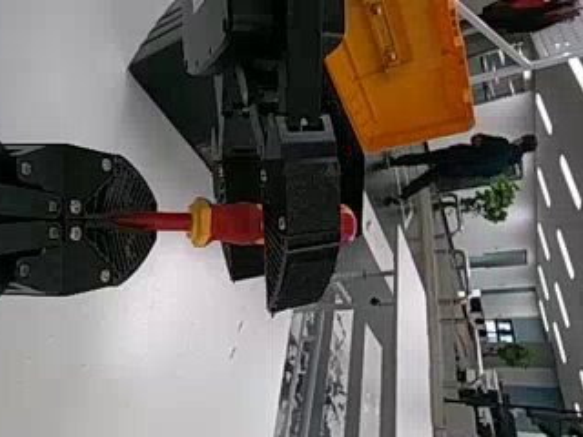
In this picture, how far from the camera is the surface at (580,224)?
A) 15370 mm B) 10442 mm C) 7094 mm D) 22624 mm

C

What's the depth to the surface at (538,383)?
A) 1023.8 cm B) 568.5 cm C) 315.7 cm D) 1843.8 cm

A

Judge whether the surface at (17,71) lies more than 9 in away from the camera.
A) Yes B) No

A

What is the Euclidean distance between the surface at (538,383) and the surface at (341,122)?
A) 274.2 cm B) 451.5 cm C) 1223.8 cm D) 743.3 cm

C

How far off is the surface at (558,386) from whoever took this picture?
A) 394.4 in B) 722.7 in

A

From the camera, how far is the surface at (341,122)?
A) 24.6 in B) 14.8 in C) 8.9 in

A

